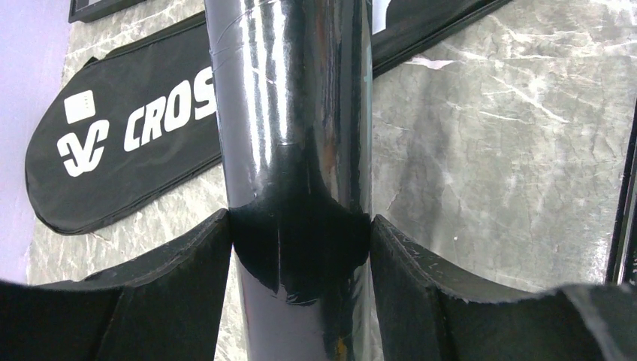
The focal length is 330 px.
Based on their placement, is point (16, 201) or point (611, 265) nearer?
point (611, 265)

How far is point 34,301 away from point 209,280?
2.74 inches

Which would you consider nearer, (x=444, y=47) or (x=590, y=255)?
(x=590, y=255)

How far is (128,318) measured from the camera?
63 mm

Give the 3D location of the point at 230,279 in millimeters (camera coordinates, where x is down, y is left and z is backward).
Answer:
(94, 84, -315)

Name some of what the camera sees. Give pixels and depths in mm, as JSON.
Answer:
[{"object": "dark glossy tube", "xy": [289, 113], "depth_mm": 110}]

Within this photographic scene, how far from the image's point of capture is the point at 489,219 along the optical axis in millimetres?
213

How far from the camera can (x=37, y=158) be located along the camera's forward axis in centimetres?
48.6

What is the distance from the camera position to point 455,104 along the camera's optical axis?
0.230 m

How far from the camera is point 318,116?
0.112 meters

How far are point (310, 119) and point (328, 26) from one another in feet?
0.100

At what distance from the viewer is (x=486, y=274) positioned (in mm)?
211

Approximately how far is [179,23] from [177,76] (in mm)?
64

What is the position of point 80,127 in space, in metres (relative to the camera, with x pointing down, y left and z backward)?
(-0.078, 0.335, -0.453)

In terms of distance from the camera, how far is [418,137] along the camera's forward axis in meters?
0.241

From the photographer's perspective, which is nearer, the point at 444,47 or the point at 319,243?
the point at 319,243

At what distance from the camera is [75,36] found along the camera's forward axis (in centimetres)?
51.5

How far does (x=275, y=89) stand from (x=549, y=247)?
0.193m
